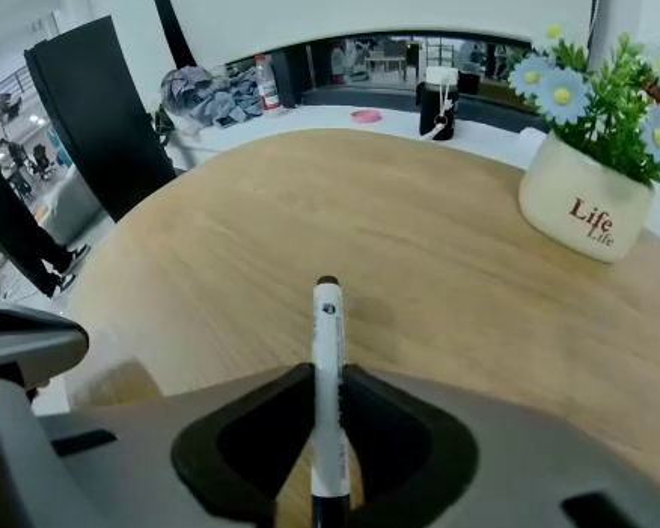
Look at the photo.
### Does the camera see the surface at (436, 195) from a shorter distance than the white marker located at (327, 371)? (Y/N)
N

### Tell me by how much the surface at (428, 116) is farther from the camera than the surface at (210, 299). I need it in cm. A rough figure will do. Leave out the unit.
25

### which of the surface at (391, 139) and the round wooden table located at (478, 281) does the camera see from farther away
surface at (391, 139)

